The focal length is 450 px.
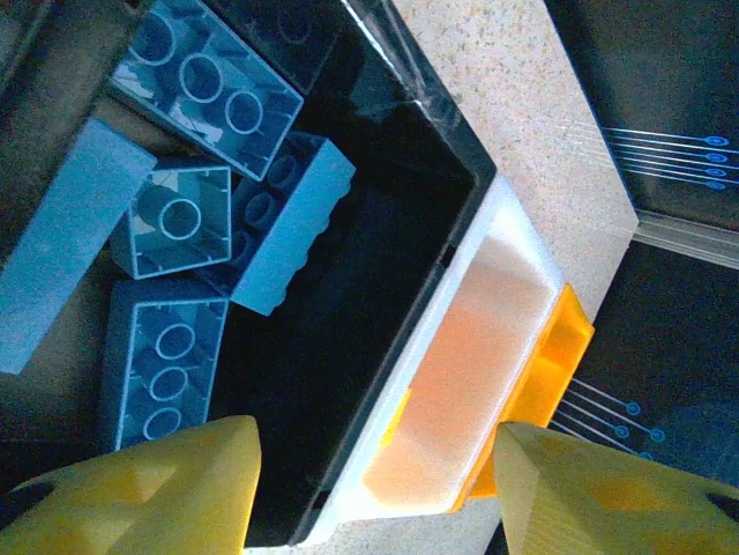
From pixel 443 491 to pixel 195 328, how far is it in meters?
0.159

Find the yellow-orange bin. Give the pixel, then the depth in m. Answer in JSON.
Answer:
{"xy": [554, 364], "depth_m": 0.333}

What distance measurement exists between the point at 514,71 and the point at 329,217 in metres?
0.188

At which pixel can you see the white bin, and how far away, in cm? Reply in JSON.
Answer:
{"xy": [491, 335], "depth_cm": 23.8}

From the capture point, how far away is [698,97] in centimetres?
33.5

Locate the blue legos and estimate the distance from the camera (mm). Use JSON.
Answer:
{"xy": [186, 221], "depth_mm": 136}

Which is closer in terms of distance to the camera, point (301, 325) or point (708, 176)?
point (301, 325)

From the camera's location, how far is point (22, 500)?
0.060 m

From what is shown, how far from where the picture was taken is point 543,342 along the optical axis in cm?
25.1

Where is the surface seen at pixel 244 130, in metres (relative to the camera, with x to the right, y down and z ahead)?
(-0.038, -0.044, 0.135)

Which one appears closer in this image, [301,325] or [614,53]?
[301,325]

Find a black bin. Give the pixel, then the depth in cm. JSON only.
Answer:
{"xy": [375, 260], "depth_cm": 15.7}

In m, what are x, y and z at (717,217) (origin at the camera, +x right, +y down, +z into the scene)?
(0.438, -0.074, 0.559)

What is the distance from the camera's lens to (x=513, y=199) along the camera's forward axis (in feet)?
0.559

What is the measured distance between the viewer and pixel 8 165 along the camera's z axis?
6.2 cm

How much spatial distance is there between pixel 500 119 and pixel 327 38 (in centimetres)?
20.8

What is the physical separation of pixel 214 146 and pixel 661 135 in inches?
17.00

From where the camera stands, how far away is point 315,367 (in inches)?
6.12

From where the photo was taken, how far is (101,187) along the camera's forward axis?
0.109 m

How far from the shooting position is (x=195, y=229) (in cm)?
13.6

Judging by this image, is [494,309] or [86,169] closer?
[86,169]
